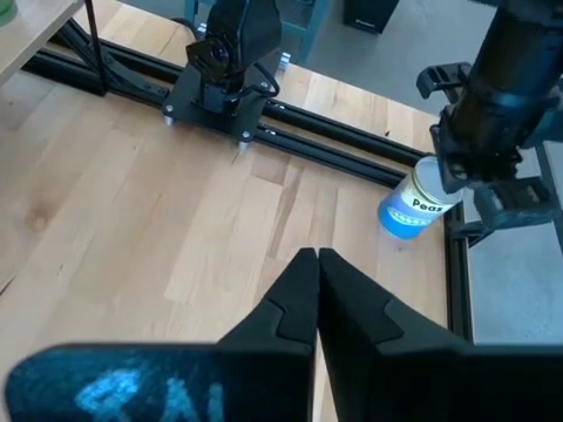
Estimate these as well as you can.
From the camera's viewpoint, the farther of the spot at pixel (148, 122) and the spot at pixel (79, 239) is the spot at pixel (148, 122).
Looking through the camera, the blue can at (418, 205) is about 17.8 in away.
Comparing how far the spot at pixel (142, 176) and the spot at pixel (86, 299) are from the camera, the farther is the spot at pixel (142, 176).
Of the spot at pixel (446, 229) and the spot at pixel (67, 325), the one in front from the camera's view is the spot at pixel (67, 325).
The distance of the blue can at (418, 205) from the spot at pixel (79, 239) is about 15.2 in.
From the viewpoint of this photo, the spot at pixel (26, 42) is 13.4 in away.
